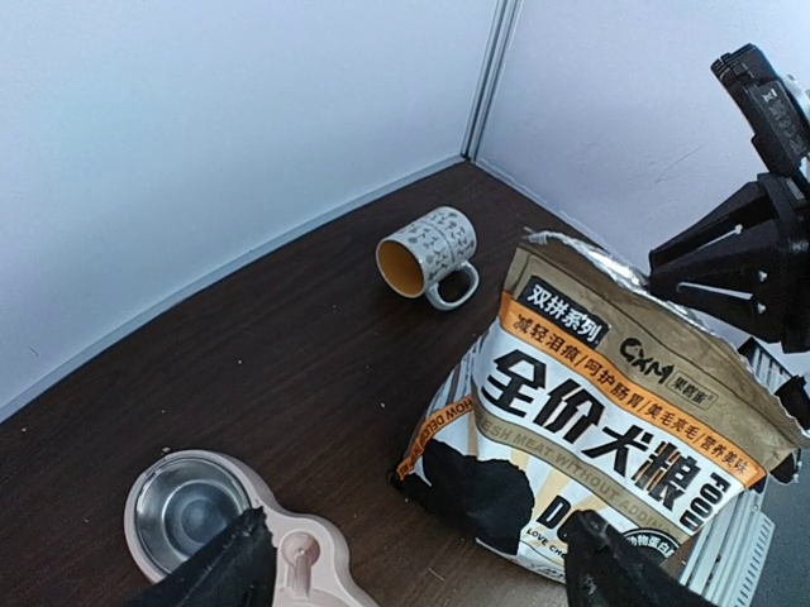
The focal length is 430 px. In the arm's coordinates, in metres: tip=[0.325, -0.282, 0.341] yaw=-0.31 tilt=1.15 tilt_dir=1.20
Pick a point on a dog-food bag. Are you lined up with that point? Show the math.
Dog-food bag: pixel (598, 398)
Going straight down, the gripper lands at: (373, 602)
Error right in the picture: about 0.132 m
Error up in the picture: about 0.110 m
Picture right, in the arm's axes = (cos(yaw), sin(yaw)) = (cos(-0.31), sin(-0.31)) = (0.952, -0.305)
Picture up, in the arm's axes = (-sin(yaw), cos(yaw)) = (0.305, 0.952)
Move = error right * picture right + error up * picture up = 0.132 * (0.952, -0.305) + 0.110 * (0.305, 0.952) = (0.159, 0.064) m
Target = tip + move = (0.325, -0.282) + (0.159, 0.064) = (0.484, -0.218) m
Distance to move = sqrt(0.159^2 + 0.064^2) = 0.171 m
Lined up (within 0.02 m)? 0.171 >= 0.02, so no
